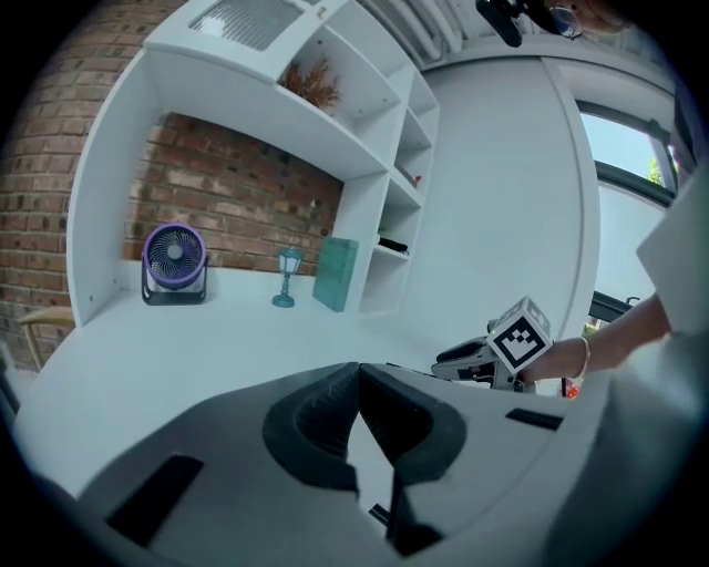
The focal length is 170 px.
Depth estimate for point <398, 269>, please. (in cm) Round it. 75 cm
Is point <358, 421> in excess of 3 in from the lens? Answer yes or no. Yes
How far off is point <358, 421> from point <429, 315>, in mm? 624 mm
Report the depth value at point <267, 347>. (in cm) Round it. 28 cm
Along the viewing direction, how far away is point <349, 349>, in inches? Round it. 14 in
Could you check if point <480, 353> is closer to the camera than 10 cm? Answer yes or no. No
